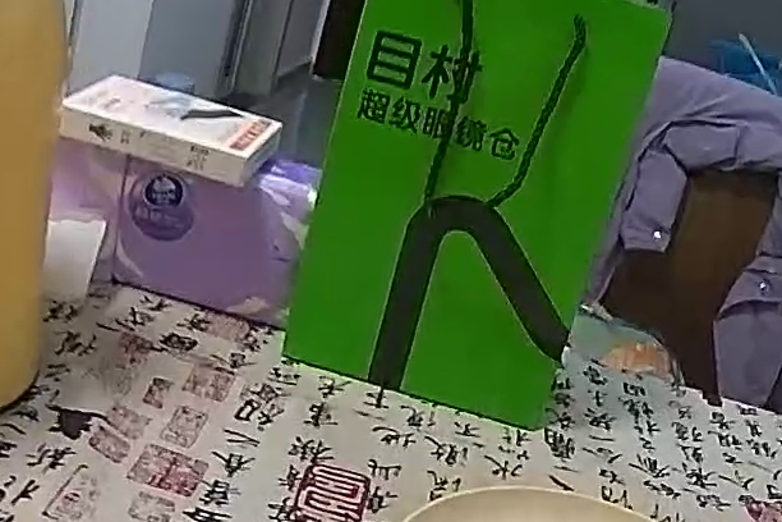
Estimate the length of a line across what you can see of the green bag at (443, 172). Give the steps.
Physical span ≈ 17.3 cm
Edges: (330, 139), (606, 220)
Span in the image = √((606 - 330)² + (220 - 139)²) = 288 px
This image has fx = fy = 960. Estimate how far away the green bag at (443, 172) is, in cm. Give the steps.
Distance from the camera = focal length × physical span / span in the image = 960 × 17.3 / 288 = 57.7 cm
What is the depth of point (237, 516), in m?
0.452
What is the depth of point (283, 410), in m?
0.539
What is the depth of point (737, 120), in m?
1.242
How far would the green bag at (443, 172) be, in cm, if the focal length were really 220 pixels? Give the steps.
Distance from the camera = focal length × physical span / span in the image = 220 × 17.3 / 288 = 13.2 cm
